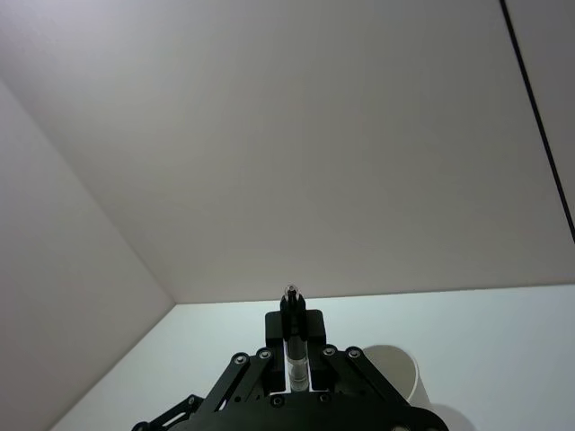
Relative to the camera, the spot at (217,257) sits at a depth of 72.4 cm.
When the spot at (490,149) and the spot at (535,77) are compared by distance to the camera, the closer is the spot at (535,77).
From the lens, the spot at (420,60) is about 36.8 cm away.
The camera sees the spot at (25,194) at a depth of 69.1 cm.
The 3D distance between the spot at (217,257) and the spot at (420,60) comes to 51.9 cm.
